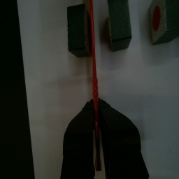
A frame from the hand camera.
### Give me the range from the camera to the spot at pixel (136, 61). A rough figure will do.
Roughly 14cm.

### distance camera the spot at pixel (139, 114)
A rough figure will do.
Roughly 13cm.

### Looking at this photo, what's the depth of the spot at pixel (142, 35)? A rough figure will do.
Roughly 13cm.

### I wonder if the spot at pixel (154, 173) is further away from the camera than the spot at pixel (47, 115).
No.

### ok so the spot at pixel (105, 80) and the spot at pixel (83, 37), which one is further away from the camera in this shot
The spot at pixel (105, 80).

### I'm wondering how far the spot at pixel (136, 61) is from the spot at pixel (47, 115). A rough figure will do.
Roughly 14cm.

